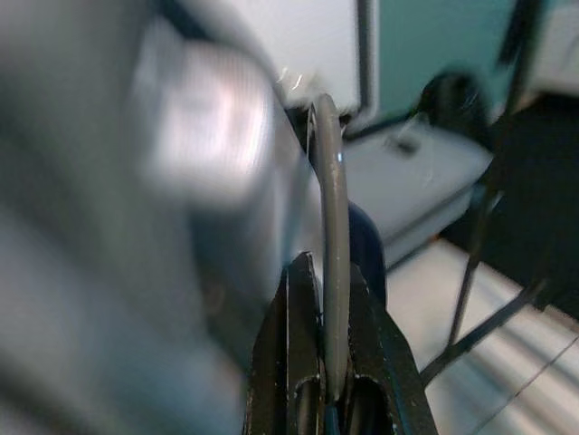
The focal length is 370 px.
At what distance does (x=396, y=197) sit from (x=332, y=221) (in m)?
0.813

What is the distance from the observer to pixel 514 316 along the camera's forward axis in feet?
2.850

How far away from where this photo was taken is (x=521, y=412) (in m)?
0.776

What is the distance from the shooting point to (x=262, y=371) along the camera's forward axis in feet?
0.218

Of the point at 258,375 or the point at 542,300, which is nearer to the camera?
the point at 258,375

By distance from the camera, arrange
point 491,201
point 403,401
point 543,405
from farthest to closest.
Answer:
point 543,405 > point 491,201 > point 403,401

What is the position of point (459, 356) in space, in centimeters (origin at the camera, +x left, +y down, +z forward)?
(-38.1, 32.5, 81.9)

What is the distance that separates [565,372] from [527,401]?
114mm

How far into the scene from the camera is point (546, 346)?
0.830 meters

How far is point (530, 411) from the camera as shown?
2.542 ft

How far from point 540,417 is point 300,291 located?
957mm

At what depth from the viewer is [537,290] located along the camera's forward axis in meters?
0.894

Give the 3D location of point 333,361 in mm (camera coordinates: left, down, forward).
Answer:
(-8, 27, 65)

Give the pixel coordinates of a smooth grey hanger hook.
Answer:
[332, 245]

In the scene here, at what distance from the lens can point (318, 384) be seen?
6.5cm

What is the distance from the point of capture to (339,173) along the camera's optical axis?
2.65 inches

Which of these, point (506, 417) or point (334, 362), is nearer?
point (334, 362)

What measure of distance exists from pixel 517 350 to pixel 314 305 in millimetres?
951
